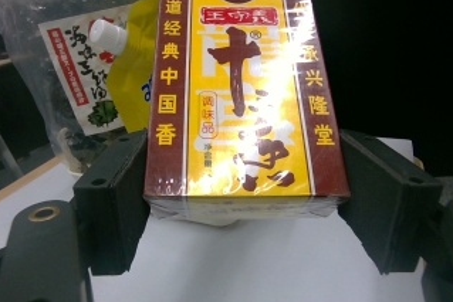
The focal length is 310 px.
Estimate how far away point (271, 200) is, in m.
0.082
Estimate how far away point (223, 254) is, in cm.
28.7
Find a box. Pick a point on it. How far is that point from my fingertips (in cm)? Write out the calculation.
Where the fingertips would meet: at (237, 154), depth ≈ 10.8 cm
Box: at (246, 159), depth ≈ 8.2 cm
Ahead = object depth - fingertip depth = 8.2 - 10.8 = -2.6 cm
Right of the fingertips ≈ 0.1 cm
Down from the fingertips ≈ 0.3 cm
Distance = √(ahead² + right² + down²) = √((-2.6)² + 0.1² + 0.3²) = 2.6 cm
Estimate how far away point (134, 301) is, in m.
0.256
